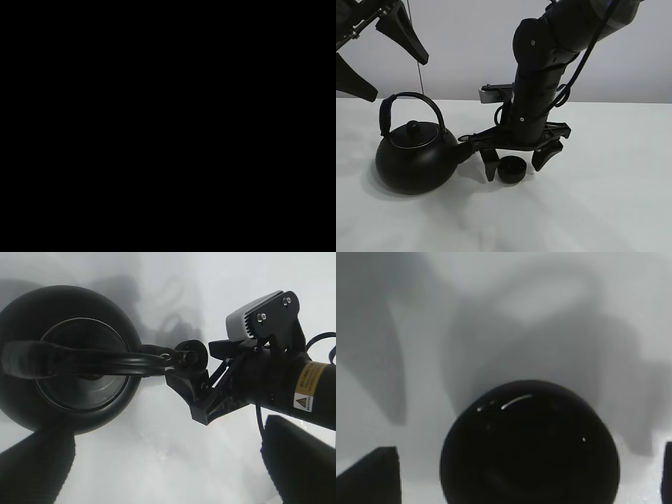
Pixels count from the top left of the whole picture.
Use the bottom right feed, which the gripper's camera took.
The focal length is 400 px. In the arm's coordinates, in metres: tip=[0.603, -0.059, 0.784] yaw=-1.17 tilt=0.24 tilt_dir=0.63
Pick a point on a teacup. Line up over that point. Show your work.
Teacup: at (529, 463)
Spot straight below the gripper: (524, 433)
Error right in the picture ≈ 0.002 m
Error up in the picture ≈ -0.012 m
Picture right, in the arm's axes = (cos(yaw), sin(yaw)) = (cos(-1.17), sin(-1.17)) = (0.390, -0.921)
Picture up, in the arm's axes = (-sin(yaw), cos(yaw)) = (0.921, 0.390)
Move = error right * picture right + error up * picture up = 0.002 * (0.390, -0.921) + (-0.012) * (0.921, 0.390) = (-0.010, -0.007) m
New position = tip + move = (0.603, -0.059) + (-0.010, -0.007) = (0.593, -0.066) m
Length of the move = sqrt((-0.010)^2 + (-0.007)^2) = 0.012 m
Already lined up (within 0.02 m)? 0.012 < 0.02, so yes
